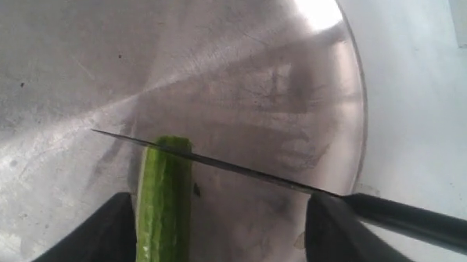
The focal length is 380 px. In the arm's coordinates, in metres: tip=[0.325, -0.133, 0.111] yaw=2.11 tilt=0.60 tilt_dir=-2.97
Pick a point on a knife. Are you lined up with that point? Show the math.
Knife: pixel (241, 170)
Going straight down, the gripper lands at: (188, 212)
Error right in the image ≈ 0.032 m
Error up in the image ≈ 0.020 m
Image right, in the arm's axes = (cos(yaw), sin(yaw)) = (cos(2.11), sin(2.11)) = (-0.513, 0.858)
Image up, in the arm's axes = (-sin(yaw), cos(yaw)) = (-0.858, -0.513)
Move = error right × image right + error up × image up = 0.032 × (-0.513, 0.858) + 0.020 × (-0.858, -0.513) = (-0.034, 0.017) m
Target = tip + move = (0.325, -0.133) + (-0.034, 0.017) = (0.291, -0.116) m
Length of the move = √((-0.034)² + 0.017²) = 0.038 m
Lined up (within 0.02 m)? 0.038 ≥ 0.02, so no
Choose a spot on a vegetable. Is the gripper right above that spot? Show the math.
Vegetable: pixel (161, 238)
Going straight down, the gripper lands at: (188, 212)
Error right in the image ≈ -0.013 m
Error up in the image ≈ -0.010 m
Image right, in the arm's axes = (cos(yaw), sin(yaw)) = (cos(2.11), sin(2.11)) = (-0.513, 0.858)
Image up, in the arm's axes = (-sin(yaw), cos(yaw)) = (-0.858, -0.513)
Move = error right × image right + error up × image up = -0.013 × (-0.513, 0.858) + (-0.010) × (-0.858, -0.513) = (0.015, -0.006) m
Target = tip + move = (0.325, -0.133) + (0.015, -0.006) = (0.340, -0.139) m
Length of the move = √(0.015² + (-0.006)²) = 0.016 m
Lined up (within 0.02 m)? 0.016 < 0.02, so yes
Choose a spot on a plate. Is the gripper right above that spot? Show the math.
Plate: pixel (225, 50)
Going straight down, the gripper lands at: (188, 212)
Error right in the image ≈ 0.024 m
Error up in the image ≈ 0.088 m
Image right, in the arm's axes = (cos(yaw), sin(yaw)) = (cos(2.11), sin(2.11)) = (-0.513, 0.858)
Image up, in the arm's axes = (-sin(yaw), cos(yaw)) = (-0.858, -0.513)
Move = error right × image right + error up × image up = 0.024 × (-0.513, 0.858) + 0.088 × (-0.858, -0.513) = (-0.088, -0.025) m
Target = tip + move = (0.325, -0.133) + (-0.088, -0.025) = (0.237, -0.158) m
Length of the move = √((-0.088)² + (-0.025)²) = 0.091 m
Lined up (within 0.02 m)? 0.091 ≥ 0.02, so no
